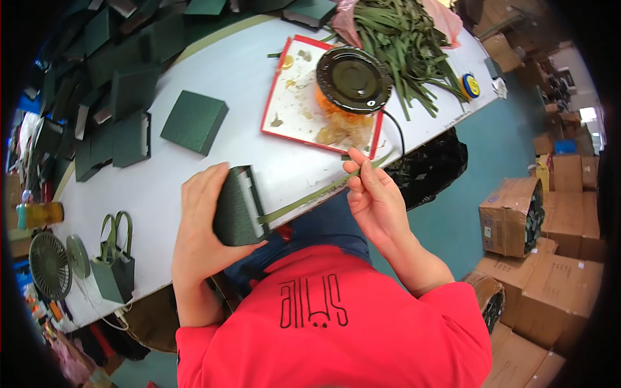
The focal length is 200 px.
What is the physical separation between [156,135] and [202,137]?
0.407 feet

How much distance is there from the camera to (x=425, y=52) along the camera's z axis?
32.6cm

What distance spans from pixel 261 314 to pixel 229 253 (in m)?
0.089

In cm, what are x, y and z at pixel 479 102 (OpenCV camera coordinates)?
(49.9, -27.2, 37.2)

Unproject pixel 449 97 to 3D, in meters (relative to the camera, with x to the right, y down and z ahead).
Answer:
(0.351, -0.245, 0.363)

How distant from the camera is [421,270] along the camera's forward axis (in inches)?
10.39

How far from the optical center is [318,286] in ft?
0.822

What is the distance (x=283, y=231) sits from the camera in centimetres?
58.6

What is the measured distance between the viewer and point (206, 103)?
258 millimetres

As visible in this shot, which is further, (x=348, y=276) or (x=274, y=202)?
(x=274, y=202)

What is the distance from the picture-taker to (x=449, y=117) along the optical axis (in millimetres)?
360

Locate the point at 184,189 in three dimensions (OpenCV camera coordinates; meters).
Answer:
(-0.154, -0.006, 0.210)

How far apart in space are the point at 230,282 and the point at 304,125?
16.36 inches

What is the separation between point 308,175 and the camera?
12.72 inches

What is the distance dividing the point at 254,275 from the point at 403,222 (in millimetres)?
335

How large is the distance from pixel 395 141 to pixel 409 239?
185 mm

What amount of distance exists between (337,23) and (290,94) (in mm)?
197

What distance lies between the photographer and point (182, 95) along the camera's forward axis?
252 millimetres

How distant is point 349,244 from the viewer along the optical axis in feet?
1.375
